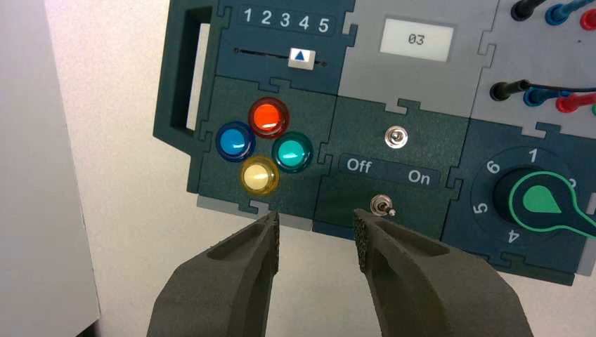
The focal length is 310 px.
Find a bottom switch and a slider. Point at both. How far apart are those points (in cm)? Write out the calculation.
Bottom switch: at (383, 205), depth ≈ 24.0 cm
Slider: at (301, 57), depth ≈ 24.0 cm
Difference in the image plane ≈ 13.3 cm
Depth difference = 24.0 − 24.0 = 0.0 cm
Straight-line distance = √(difference in the image plane² + depth difference²) = √(13.3² + 0.0²) = 13.3 cm
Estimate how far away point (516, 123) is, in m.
0.224
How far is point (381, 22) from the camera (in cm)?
23.2
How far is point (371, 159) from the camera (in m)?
0.240
